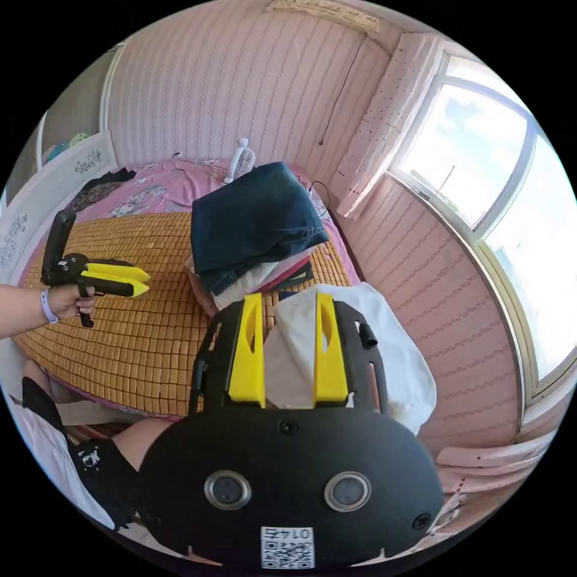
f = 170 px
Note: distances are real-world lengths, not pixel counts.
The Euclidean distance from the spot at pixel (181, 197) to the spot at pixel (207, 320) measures 0.79 m.
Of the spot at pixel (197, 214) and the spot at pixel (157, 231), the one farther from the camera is the spot at pixel (157, 231).
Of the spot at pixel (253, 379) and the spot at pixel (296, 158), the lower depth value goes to the spot at pixel (253, 379).
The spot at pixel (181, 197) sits 0.74 m from the camera.
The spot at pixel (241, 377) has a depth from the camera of 0.06 m.
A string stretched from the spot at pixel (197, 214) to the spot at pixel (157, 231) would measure 0.39 m.
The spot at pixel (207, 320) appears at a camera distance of 0.42 m.
